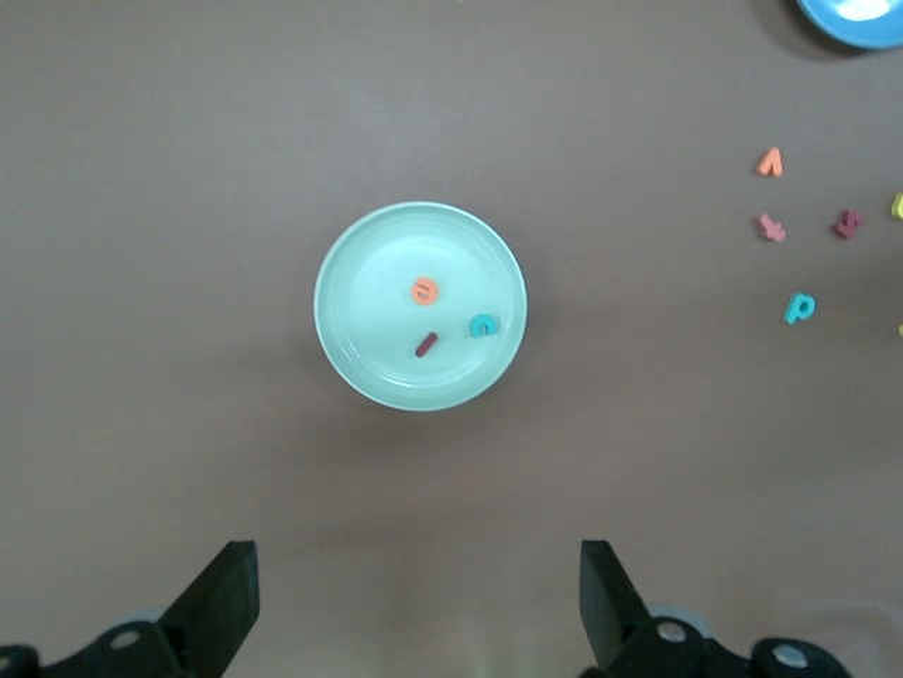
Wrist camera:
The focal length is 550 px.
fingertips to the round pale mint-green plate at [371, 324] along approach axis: 37.3cm
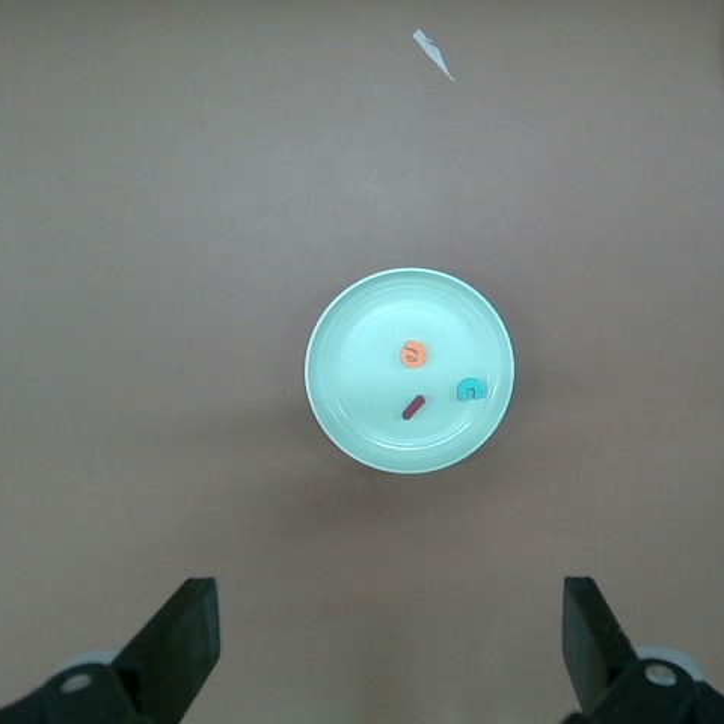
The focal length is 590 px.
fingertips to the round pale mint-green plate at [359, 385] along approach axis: 41.1cm
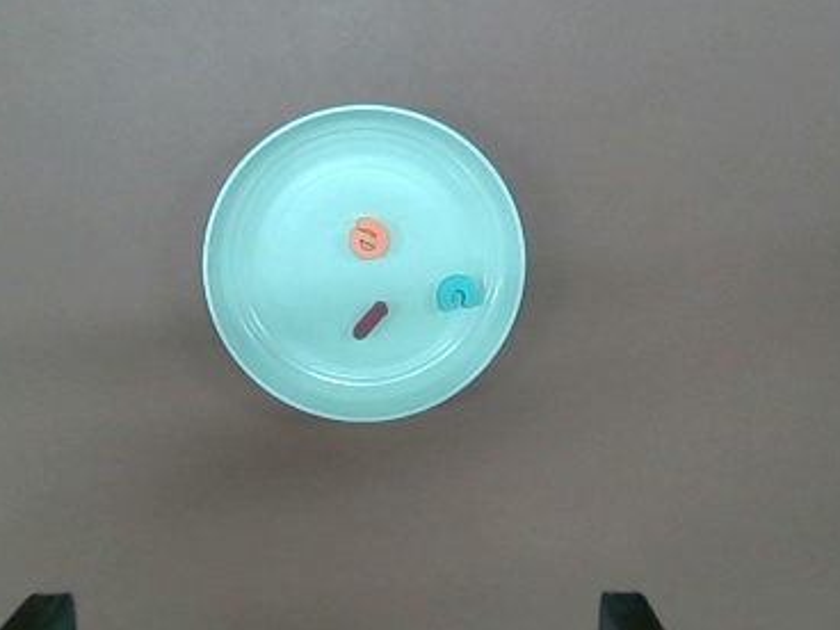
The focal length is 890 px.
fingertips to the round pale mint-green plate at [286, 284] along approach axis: 40.2cm
